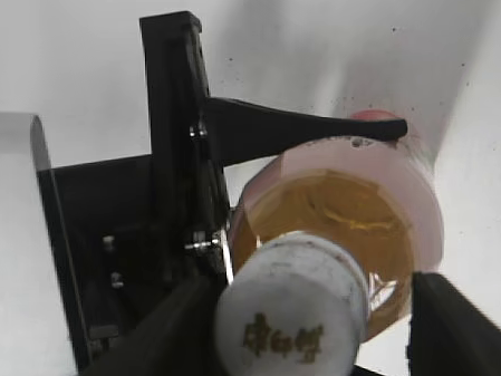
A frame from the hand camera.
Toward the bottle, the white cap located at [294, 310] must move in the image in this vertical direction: up.
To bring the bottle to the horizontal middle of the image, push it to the left.
